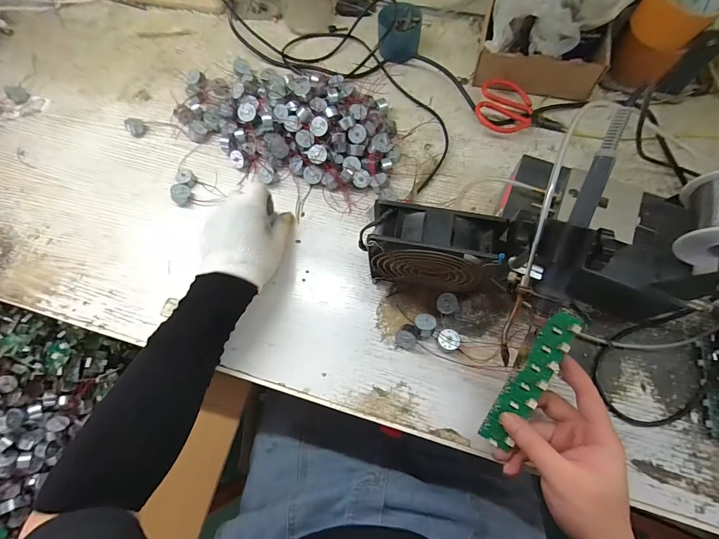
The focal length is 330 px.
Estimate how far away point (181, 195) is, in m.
0.44
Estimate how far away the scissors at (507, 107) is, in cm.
46.1
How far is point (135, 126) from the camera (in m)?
0.48
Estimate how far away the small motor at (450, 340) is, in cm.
36.2
